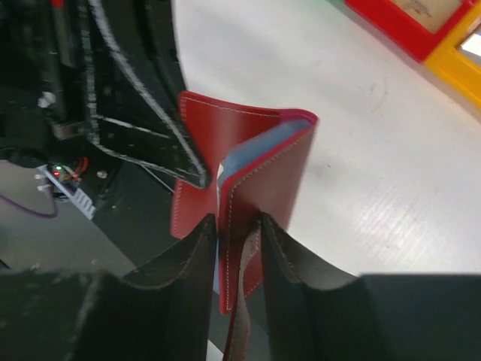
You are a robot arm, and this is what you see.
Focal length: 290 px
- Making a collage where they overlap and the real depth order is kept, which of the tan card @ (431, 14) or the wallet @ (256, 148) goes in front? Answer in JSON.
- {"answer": "the wallet"}
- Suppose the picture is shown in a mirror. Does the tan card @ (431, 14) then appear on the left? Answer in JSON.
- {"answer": "yes"}
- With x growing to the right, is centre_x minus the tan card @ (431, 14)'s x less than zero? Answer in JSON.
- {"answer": "yes"}
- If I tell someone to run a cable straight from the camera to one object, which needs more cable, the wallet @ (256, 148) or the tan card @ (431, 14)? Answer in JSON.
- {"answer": "the tan card"}
